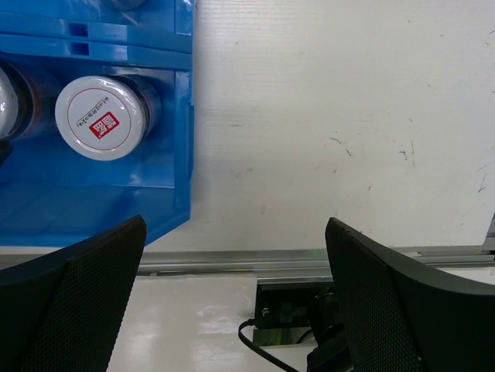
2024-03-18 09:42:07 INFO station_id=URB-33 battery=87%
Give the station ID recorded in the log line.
URB-33
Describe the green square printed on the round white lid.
The square printed on the round white lid is red, not green.
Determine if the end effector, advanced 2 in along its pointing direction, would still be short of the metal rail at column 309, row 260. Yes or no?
yes
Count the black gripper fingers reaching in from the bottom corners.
There are two black gripper fingers.
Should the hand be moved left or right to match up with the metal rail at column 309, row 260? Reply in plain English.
To bring the tool in line with the metal rail at column 309, row 260, nudge it right.
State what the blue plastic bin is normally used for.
Storing and sorting small items
